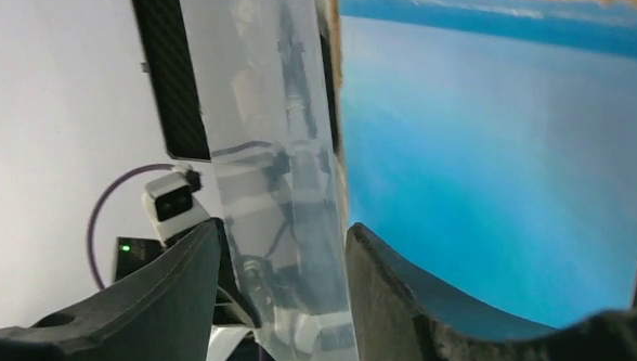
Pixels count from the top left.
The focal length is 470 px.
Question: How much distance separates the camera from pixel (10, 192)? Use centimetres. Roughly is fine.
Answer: 82

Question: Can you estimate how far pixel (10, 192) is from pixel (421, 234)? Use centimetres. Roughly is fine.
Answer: 83

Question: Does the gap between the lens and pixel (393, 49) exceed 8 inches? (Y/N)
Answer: Y.

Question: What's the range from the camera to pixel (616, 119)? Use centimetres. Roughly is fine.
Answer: 13

